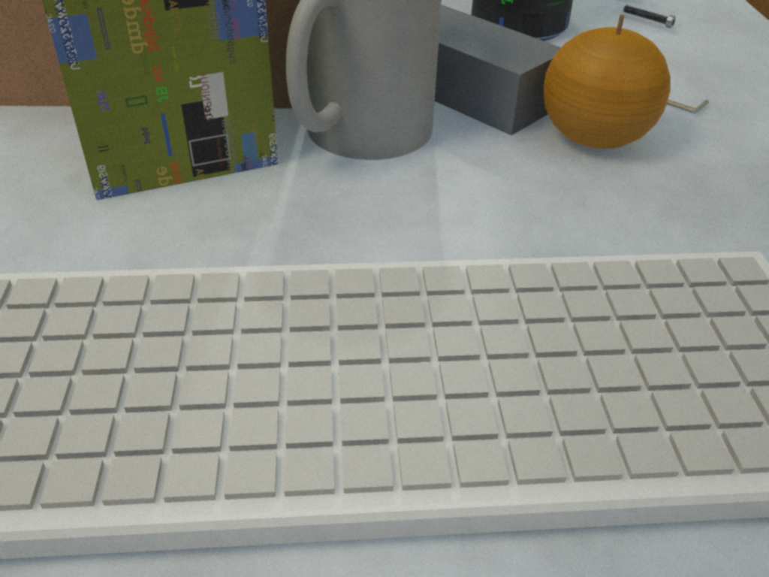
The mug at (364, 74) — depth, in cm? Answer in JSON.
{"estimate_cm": 39.7}
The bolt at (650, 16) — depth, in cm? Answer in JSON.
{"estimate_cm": 58.9}
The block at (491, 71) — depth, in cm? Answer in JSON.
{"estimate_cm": 44.2}
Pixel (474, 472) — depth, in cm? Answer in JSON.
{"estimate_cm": 25.0}
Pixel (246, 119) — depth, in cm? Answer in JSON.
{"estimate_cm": 39.8}
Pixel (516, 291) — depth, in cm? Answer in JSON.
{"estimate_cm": 32.3}
